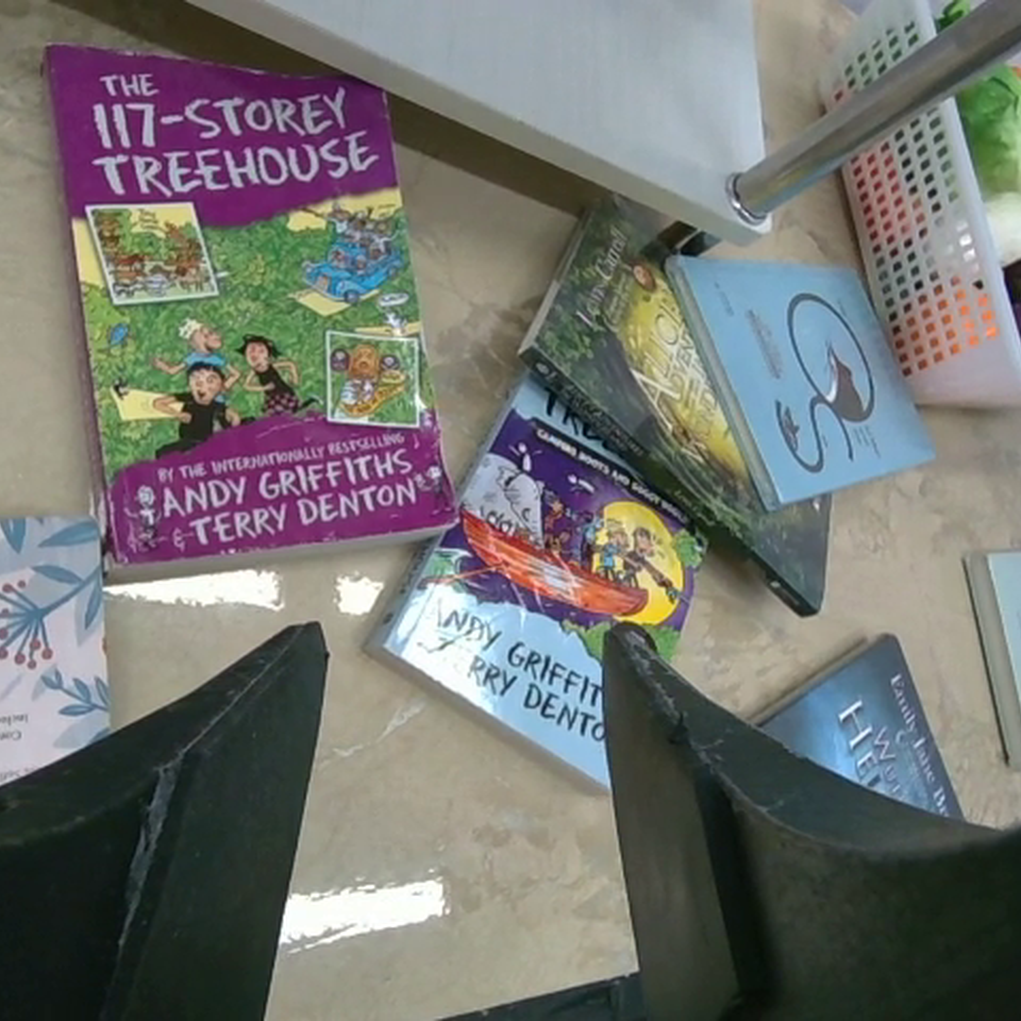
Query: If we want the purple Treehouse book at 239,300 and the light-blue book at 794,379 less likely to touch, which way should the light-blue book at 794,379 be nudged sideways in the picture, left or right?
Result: right
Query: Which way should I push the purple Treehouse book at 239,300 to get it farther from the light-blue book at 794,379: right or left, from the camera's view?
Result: left
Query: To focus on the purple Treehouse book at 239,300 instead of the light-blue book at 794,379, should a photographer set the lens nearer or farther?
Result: nearer
